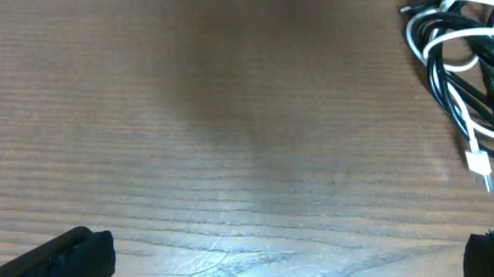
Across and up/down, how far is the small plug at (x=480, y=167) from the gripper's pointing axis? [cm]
11.3 cm to the right, 6.1 cm down
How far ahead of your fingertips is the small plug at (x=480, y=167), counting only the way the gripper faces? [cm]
Roughly 12.6 cm
